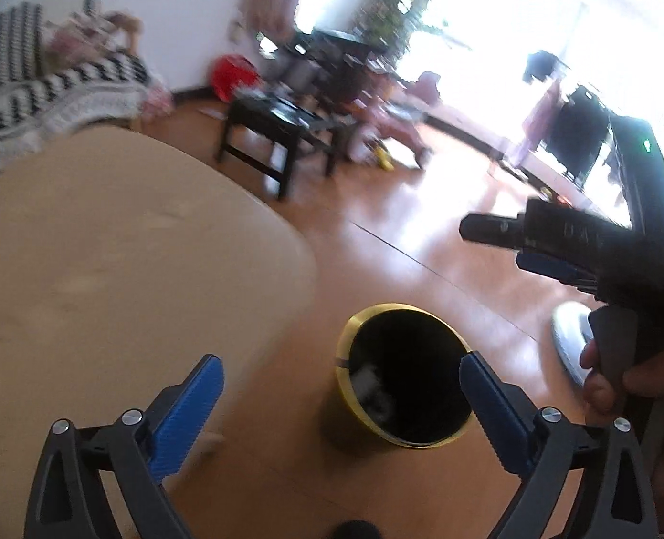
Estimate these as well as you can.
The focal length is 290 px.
- Say the depth of point (138, 76).
A. 126 centimeters
B. 68 centimeters
C. 232 centimeters
D. 429 centimeters
- B.
- What's nearer the camera in this picture, point (500, 141) or point (465, 347)?
A. point (465, 347)
B. point (500, 141)
- A.
- Find the distance between point (553, 328) and the camera.
A. 64 centimeters
B. 98 centimeters
- B.
- Estimate depth: point (242, 80).
A. 243 centimeters
B. 169 centimeters
- B.
